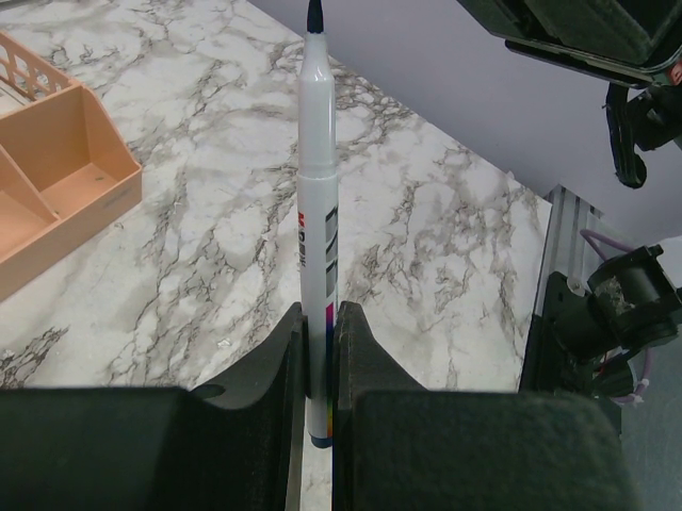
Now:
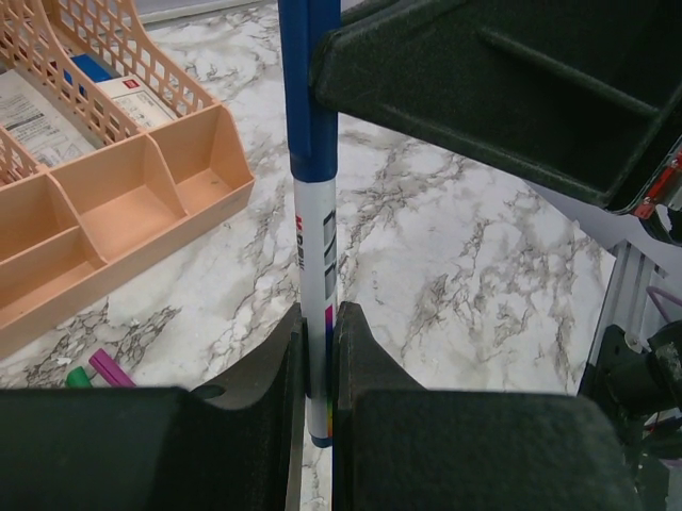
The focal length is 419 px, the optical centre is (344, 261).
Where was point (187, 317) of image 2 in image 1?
[75, 337]
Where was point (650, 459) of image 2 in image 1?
[602, 400]
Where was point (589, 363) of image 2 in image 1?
[535, 314]
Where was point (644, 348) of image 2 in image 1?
[586, 291]
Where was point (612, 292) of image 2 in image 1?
[551, 239]
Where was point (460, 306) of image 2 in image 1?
[396, 276]
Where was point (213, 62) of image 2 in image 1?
[87, 42]
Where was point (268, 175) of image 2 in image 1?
[164, 163]
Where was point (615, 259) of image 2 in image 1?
[551, 205]
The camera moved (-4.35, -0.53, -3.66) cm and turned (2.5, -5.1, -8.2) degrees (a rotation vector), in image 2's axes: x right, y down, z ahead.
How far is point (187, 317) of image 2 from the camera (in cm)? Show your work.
In image 1: (75, 337)
Lens distortion: small
Without the rotation = (75, 337) rotated by (-2.5, 5.1, 8.2) degrees = (114, 317)
Shift in x = 114 - 187 = -73 px
Pixels from centre = 114 - 344 = -230 px
Depth = (focal length * move right - pixels from centre * move ahead) / shift = (419 * (-4.35) - (-230) * (-3.66)) / (-73) = (-1822.65 - 841.8) / (-73) = -2664.45 / (-73) = 36.5 cm
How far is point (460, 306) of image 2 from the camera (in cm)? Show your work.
In image 1: (396, 276)
Lens distortion: small
Without the rotation = (396, 276) rotated by (-2.5, 5.1, 8.2) degrees = (430, 305)
Shift in x = 430 - 460 = -30 px
Pixels from centre = 430 - 344 = 86 px
Depth = (focal length * move right - pixels from centre * move ahead) / shift = (419 * (-4.35) - 86 * (-3.66)) / (-30) = (-1822.65 - (-314.76)) / (-30) = -1507.89 / (-30) = 50.3 cm
